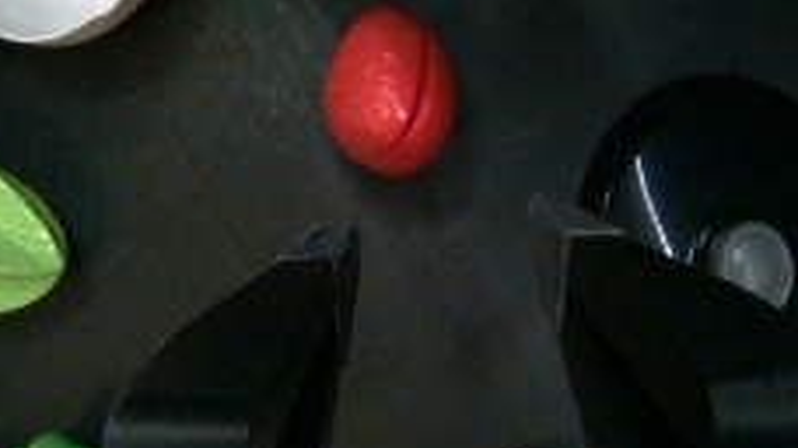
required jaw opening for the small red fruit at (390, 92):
5.1 centimeters.
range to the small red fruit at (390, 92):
20.0 centimeters.
